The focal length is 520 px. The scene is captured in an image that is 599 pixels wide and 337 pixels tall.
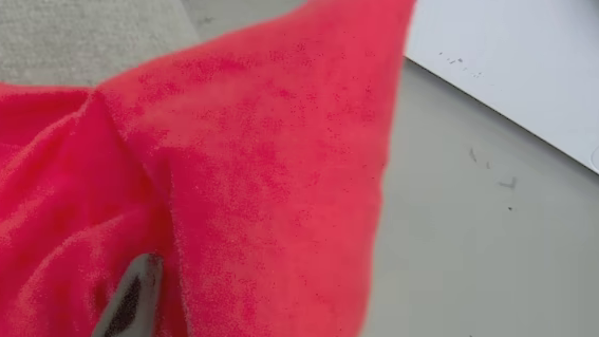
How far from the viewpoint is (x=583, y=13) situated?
0.610 m

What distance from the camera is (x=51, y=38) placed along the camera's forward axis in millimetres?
155

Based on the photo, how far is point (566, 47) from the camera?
25.25 inches

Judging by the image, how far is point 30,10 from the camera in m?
0.156

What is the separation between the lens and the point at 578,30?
62.4cm

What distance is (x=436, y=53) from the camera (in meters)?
0.685
